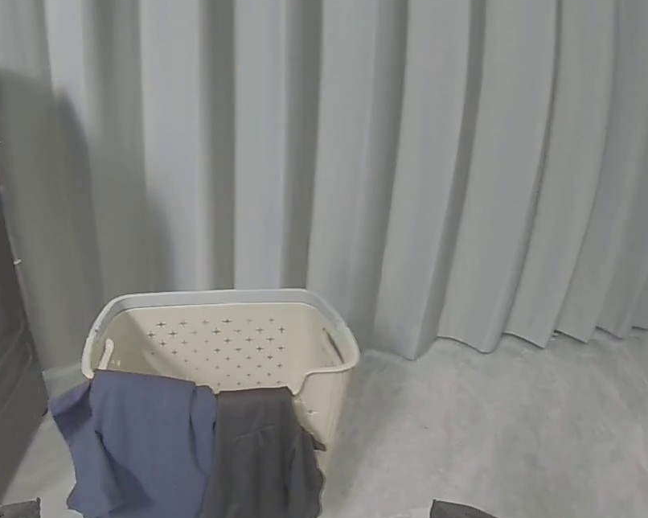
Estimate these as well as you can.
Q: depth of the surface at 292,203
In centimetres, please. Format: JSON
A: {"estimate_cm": 94.1}
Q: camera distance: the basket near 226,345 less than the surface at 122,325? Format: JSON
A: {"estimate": false}
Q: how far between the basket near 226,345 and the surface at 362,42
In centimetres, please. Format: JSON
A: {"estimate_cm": 69.4}
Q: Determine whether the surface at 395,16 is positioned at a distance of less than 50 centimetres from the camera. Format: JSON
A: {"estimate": false}
